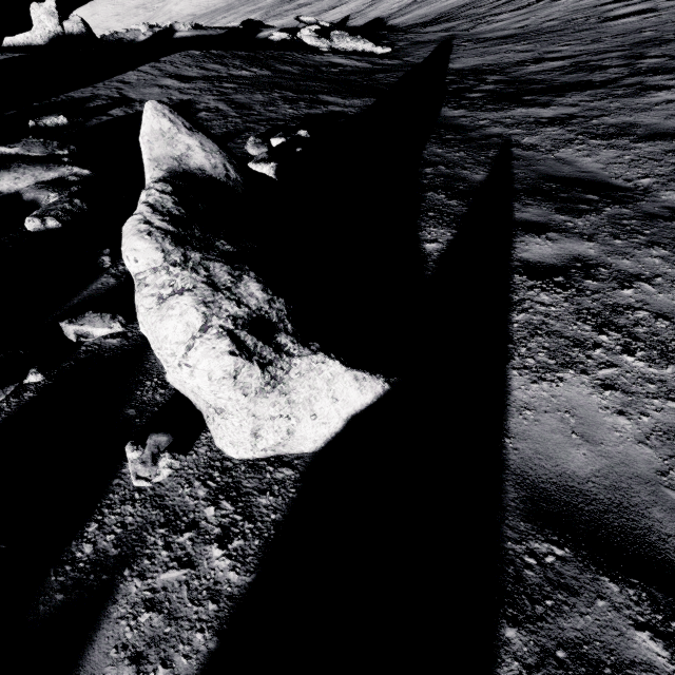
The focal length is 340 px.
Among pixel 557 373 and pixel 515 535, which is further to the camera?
pixel 557 373

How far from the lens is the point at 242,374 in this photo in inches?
102

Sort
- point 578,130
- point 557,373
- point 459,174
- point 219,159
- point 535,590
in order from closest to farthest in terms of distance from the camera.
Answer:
point 535,590
point 219,159
point 557,373
point 459,174
point 578,130

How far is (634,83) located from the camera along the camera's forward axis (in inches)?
329

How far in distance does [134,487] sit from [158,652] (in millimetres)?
1153

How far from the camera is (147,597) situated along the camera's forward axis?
238cm

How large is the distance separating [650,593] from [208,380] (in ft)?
11.0

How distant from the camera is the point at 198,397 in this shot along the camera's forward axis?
320 centimetres

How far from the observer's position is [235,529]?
2648 millimetres

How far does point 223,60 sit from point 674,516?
1870cm

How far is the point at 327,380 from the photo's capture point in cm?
293

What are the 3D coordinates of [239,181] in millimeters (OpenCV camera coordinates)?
(-919, -1466, 3180)

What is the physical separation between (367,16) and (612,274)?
58908 millimetres

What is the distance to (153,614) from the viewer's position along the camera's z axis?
2.32 metres

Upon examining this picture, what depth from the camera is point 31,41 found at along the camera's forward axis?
58.1 feet

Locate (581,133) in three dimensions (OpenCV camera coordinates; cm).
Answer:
(516, -431, 713)

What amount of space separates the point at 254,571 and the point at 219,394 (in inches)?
51.7

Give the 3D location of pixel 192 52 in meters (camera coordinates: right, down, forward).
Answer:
(-6.24, -12.28, 14.53)

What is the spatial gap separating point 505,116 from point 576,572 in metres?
9.64

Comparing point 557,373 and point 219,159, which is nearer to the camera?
point 219,159

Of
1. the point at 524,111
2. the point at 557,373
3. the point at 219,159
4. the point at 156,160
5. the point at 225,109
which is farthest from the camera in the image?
the point at 225,109

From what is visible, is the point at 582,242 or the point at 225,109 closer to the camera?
the point at 582,242

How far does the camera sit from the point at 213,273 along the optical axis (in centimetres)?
257
